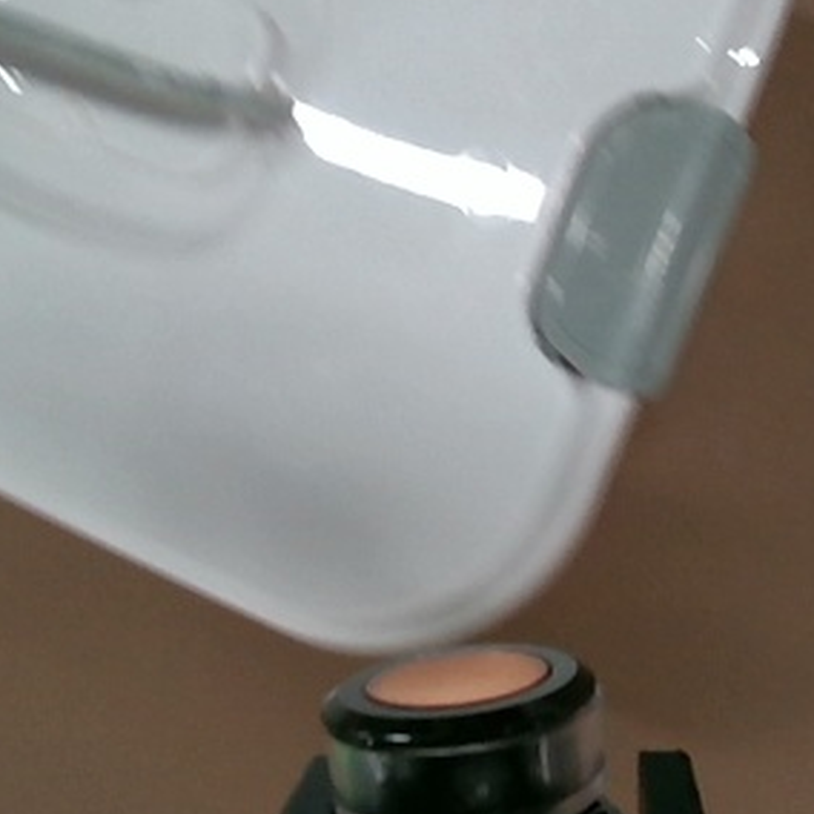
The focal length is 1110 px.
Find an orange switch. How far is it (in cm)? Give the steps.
Position in the image: (474, 781)
Edges: (332, 772), (603, 724)
Apparent span = sqrt((603 - 332)^2 + (772 - 724)^2) = 275 px
Real span ≈ 3.3 cm
Depth = focal length * real span / apparent span = 1110 * 3.3 / 275 = 13.3 cm
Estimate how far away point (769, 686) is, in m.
0.390
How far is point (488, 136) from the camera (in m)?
0.261
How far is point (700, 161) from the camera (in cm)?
24.6
